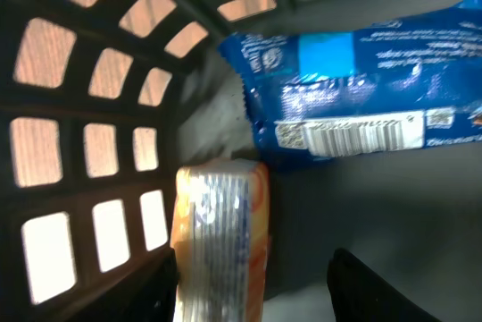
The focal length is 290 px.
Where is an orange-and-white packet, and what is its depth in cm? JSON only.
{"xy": [222, 241], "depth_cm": 9.3}
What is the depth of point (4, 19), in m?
0.074
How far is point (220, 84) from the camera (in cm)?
13.9
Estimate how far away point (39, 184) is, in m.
0.090
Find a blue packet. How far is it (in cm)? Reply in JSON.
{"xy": [383, 80], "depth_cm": 8.5}
